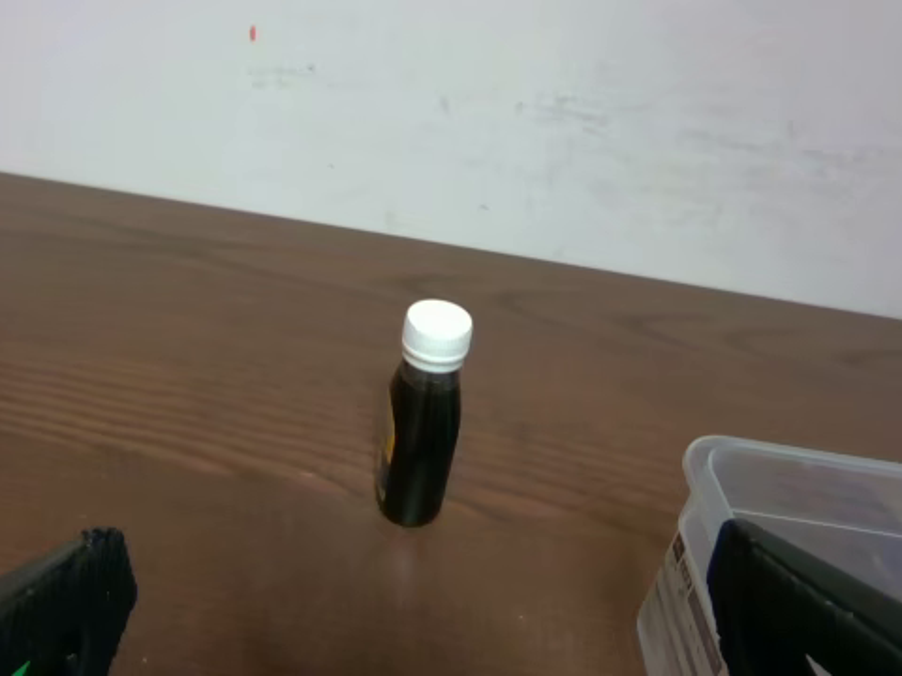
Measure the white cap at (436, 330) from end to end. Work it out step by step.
Physical span ≈ 3.3 cm
Endpoints: (436, 299), (436, 372)
Span in pixels = 372 − 299 = 73 px
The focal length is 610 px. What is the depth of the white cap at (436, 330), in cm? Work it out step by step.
Depth = focal length × physical span / span in pixels = 610 × 3.3 / 73 = 27.6 cm
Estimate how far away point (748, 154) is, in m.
0.544
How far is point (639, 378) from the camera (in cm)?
45.7
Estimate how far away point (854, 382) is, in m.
0.494
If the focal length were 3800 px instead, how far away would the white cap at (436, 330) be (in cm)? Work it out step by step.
Depth = focal length × physical span / span in pixels = 3800 × 3.3 / 73 = 171.8 cm
